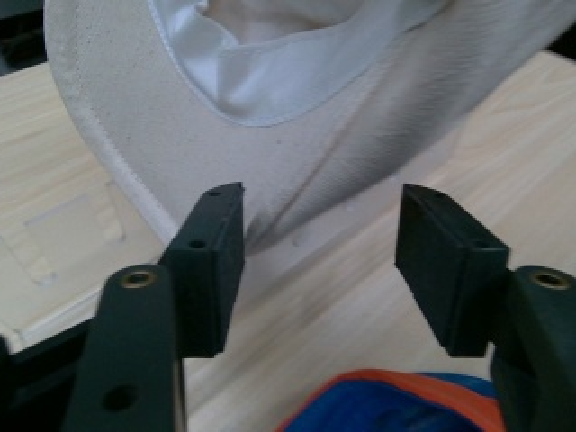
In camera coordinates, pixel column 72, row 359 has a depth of 7.0 cm.
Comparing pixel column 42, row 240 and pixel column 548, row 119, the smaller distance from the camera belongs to pixel column 42, row 240.
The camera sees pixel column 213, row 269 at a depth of 7.9 cm.
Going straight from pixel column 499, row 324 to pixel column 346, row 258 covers 16.6 cm.
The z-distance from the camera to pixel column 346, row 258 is 24.4 cm.
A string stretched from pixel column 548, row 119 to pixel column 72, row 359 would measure 38.9 cm.
